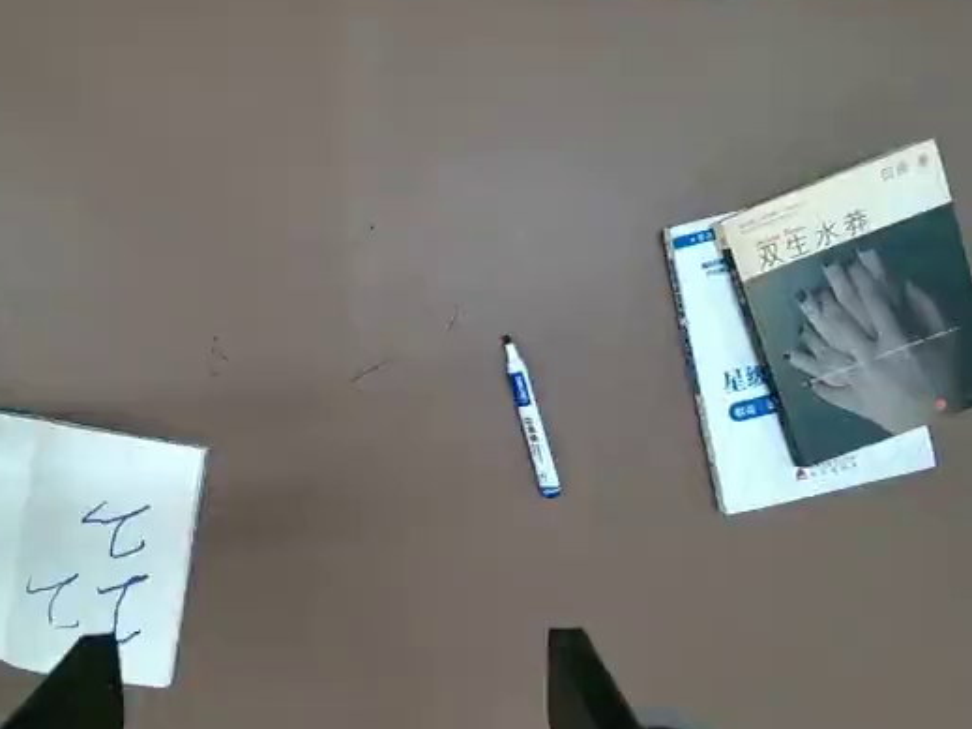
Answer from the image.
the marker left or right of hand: right
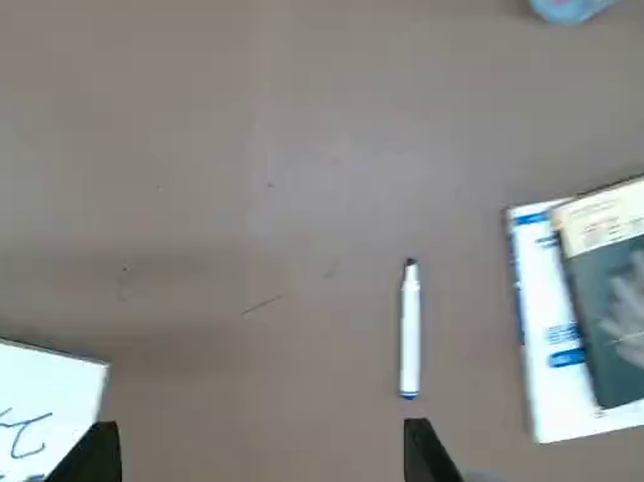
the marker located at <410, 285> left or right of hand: right
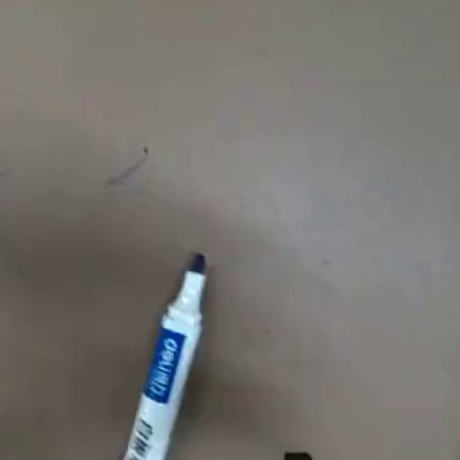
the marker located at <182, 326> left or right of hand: right
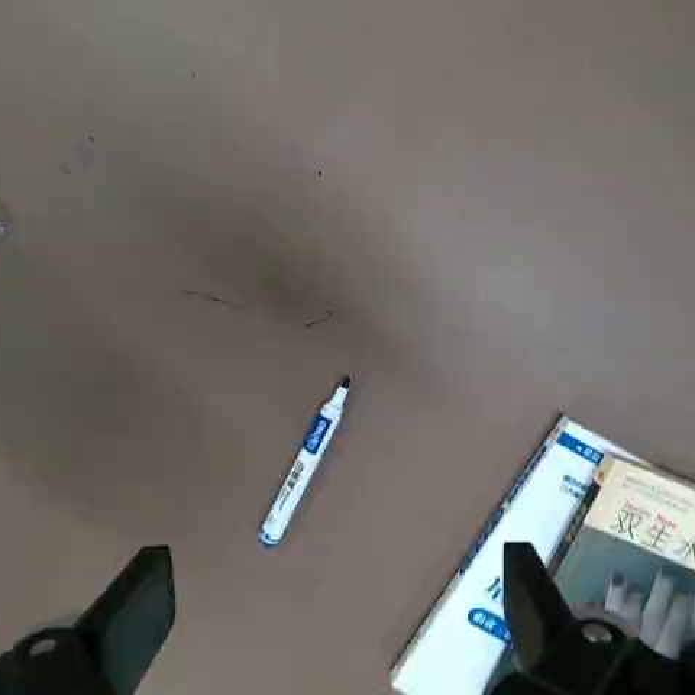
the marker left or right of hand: left
